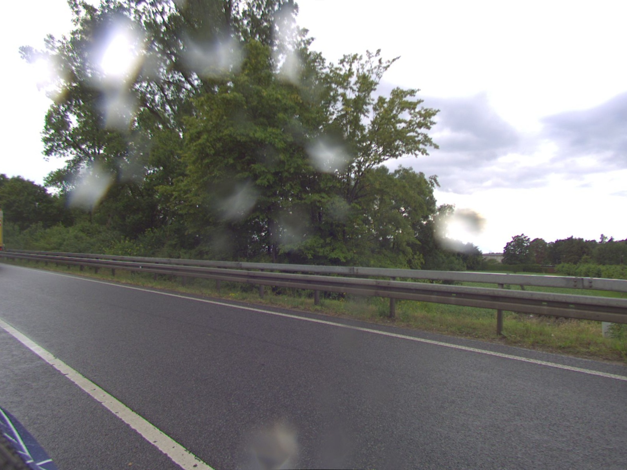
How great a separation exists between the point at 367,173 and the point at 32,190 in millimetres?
46428

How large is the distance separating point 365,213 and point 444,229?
17399 mm

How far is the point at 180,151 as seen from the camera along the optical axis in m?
20.1

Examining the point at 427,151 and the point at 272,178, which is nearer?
the point at 272,178

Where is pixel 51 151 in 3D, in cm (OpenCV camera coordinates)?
(-2896, -897, 4399)

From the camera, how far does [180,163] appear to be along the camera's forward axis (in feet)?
65.4

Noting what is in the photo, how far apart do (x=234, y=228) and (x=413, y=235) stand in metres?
7.60

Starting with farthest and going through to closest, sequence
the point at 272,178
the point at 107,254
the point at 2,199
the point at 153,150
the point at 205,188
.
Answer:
the point at 2,199 > the point at 153,150 > the point at 107,254 > the point at 205,188 > the point at 272,178

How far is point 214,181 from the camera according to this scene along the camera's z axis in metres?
13.3

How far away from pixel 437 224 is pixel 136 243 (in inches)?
850

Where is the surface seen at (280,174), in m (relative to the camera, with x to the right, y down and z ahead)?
(-1.11, -2.00, 13.25)

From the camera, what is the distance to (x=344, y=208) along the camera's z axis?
1240 cm

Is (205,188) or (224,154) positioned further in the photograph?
(205,188)

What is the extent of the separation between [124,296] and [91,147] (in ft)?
152

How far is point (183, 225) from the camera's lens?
67.4 ft

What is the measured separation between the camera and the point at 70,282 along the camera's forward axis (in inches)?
583

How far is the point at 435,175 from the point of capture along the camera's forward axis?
540 inches

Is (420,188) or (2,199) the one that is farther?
(2,199)

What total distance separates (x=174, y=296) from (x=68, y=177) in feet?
151

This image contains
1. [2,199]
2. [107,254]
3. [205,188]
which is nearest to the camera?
[205,188]

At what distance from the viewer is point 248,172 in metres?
13.4

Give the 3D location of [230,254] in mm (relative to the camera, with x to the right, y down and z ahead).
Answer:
(-3426, 777, 16321)

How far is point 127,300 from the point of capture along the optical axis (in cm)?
989
